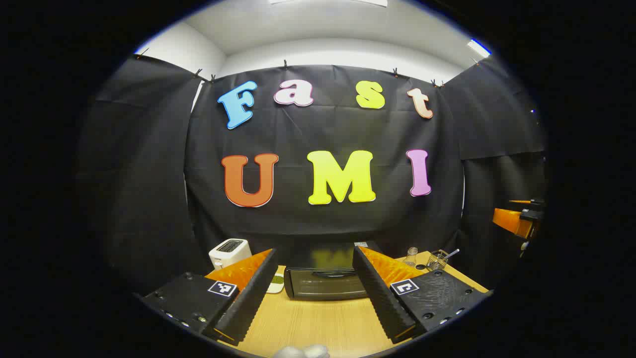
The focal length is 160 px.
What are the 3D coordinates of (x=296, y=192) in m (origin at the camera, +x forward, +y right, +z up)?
(0.716, -0.092, -0.054)

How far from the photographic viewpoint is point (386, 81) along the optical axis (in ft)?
2.52

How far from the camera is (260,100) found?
0.72 m

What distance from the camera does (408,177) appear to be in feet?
2.38

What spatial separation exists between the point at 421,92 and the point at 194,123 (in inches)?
56.56

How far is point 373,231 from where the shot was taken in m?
0.70

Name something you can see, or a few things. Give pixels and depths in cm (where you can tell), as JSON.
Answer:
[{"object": "white toaster", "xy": [228, 252], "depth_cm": 46.2}, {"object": "electric oven", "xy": [325, 278], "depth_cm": 36.4}, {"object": "wire holder", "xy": [437, 260]}, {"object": "wooden table", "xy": [318, 323]}]

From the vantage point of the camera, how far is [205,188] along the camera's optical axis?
649mm

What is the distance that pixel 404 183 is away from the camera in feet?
2.38

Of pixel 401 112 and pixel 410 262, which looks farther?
pixel 401 112

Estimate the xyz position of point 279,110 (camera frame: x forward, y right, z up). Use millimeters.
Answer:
(731, -190, 421)

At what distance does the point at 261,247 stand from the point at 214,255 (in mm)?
276

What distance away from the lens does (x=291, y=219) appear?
2.294 ft

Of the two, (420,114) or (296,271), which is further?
(420,114)

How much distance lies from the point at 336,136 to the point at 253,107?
0.48m

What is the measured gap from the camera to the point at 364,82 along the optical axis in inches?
30.07

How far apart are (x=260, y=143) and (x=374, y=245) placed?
0.70m

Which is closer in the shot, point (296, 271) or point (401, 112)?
point (296, 271)
